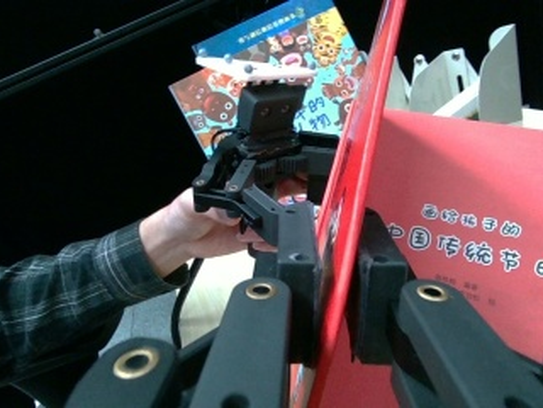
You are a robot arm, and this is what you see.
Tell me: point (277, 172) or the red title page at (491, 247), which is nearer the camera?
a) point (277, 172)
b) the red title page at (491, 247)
b
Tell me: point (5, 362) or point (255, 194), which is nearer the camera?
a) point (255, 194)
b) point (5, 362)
a
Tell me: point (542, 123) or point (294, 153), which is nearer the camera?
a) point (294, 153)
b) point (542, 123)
a
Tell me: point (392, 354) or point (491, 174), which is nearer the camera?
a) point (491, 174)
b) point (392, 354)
b
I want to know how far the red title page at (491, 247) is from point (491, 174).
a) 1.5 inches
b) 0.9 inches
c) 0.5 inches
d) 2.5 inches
a
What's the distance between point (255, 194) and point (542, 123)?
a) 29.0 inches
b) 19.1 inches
b
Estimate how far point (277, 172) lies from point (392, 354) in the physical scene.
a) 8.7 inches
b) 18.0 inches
a
